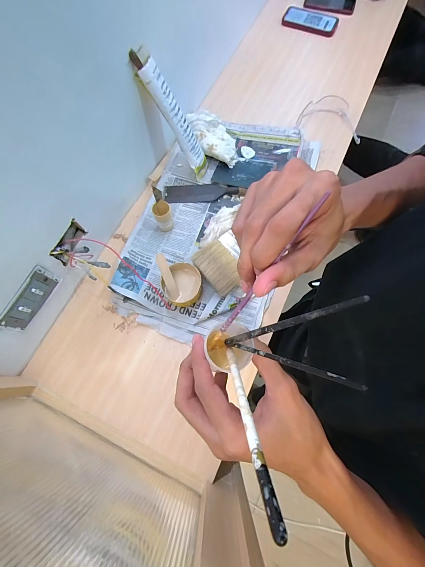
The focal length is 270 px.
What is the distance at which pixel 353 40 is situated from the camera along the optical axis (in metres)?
0.847

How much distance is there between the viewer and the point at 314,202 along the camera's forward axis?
16.4 centimetres

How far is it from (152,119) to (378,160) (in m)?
1.310

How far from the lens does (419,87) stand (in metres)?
1.947

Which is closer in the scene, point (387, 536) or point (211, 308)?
point (387, 536)

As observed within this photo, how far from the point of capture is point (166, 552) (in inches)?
15.52

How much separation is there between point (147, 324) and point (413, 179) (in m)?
0.478

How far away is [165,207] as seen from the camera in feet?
1.926

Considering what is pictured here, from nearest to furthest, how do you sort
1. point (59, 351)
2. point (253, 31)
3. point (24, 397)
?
point (24, 397) < point (59, 351) < point (253, 31)

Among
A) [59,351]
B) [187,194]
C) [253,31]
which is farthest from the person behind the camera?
[253,31]

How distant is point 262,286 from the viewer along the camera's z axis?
0.560 feet

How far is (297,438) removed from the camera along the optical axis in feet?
0.675

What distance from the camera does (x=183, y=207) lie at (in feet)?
2.090

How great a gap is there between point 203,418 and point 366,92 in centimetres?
99.5

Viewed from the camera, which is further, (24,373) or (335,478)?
(24,373)

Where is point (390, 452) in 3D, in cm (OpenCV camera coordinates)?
(16.5, 15.6, 24.7)

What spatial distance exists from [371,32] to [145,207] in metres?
0.958

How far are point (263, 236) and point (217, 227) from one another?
0.441 m

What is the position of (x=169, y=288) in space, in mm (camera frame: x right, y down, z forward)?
(-89, 11, 552)

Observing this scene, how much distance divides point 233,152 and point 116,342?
52.2 centimetres

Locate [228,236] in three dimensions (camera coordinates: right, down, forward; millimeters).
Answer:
(34, -101, 575)

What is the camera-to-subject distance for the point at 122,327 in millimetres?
555

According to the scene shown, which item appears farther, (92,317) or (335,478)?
(92,317)
